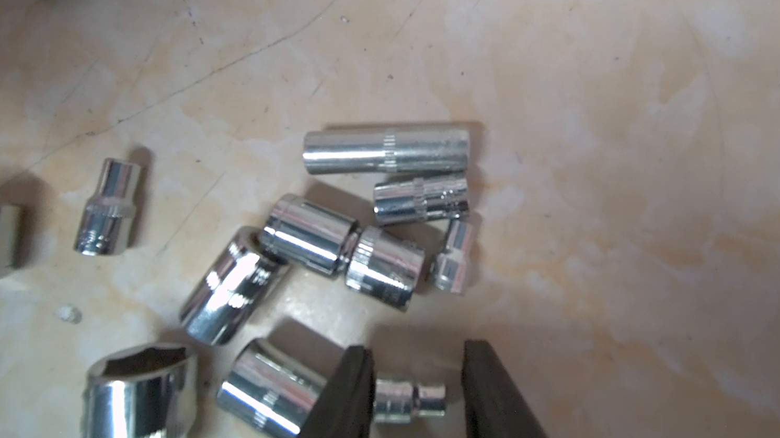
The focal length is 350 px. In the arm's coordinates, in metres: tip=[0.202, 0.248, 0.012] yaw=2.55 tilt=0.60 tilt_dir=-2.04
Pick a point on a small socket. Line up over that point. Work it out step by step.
Small socket: pixel (411, 397)
Where the gripper would land: (417, 362)
Gap right in the image ~ -0.001 m
Gap up in the image ~ -0.007 m
Image right, in the arm's axes = (cos(yaw), sin(yaw)) = (cos(2.55), sin(2.55)) = (-0.830, 0.558)
Image up, in the arm's axes = (-sin(yaw), cos(yaw)) = (-0.558, -0.830)
Move = gap right * image right + gap up * image up = -0.001 * (-0.830, 0.558) + (-0.007) * (-0.558, -0.830) = (0.005, 0.005) m
Goal = tip + move = (0.202, 0.248) + (0.005, 0.005) = (0.207, 0.253) m
Distance to move = sqrt(0.005**2 + 0.005**2) = 0.007 m
Lined up already (within 0.02 m)? 0.007 < 0.02, so yes
